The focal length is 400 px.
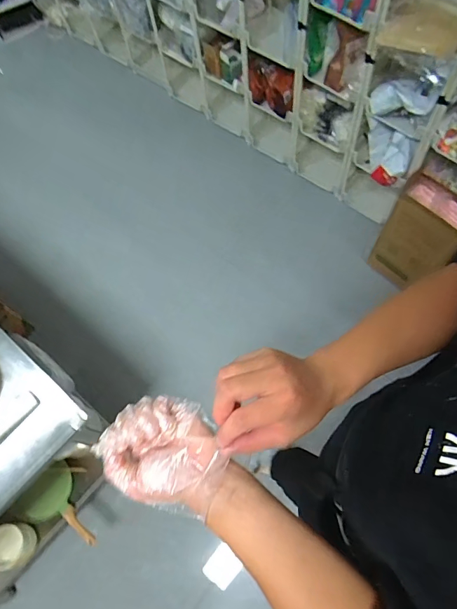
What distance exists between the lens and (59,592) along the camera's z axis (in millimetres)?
1324

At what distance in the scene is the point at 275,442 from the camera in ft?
1.161

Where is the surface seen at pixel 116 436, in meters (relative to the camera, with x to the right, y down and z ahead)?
(-0.108, 0.131, 0.379)

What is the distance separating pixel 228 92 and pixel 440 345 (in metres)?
1.886

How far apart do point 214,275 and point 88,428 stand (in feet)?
4.166

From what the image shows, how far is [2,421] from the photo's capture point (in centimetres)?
81.3

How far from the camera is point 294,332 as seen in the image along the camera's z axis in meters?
2.310

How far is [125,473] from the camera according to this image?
1.196 ft

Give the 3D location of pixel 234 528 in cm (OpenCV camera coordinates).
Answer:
(0.6, 20.9, 34.9)

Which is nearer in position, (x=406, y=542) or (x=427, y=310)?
(x=406, y=542)

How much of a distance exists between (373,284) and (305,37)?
4.070ft

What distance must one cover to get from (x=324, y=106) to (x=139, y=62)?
1136 mm

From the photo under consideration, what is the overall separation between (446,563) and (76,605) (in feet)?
5.105

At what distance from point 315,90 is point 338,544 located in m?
1.689

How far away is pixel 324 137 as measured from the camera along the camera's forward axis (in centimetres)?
183.7

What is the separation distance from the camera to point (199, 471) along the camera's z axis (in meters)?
0.353

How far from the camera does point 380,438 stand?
0.412m

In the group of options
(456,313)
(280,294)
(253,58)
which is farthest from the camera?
(280,294)

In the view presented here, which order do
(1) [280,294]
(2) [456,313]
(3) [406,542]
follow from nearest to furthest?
1. (3) [406,542]
2. (2) [456,313]
3. (1) [280,294]

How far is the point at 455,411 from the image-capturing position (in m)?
0.306

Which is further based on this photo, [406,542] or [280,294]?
[280,294]

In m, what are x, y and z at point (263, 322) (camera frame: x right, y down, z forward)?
(0.208, 0.120, 2.279)

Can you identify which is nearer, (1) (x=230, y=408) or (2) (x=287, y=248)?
(1) (x=230, y=408)
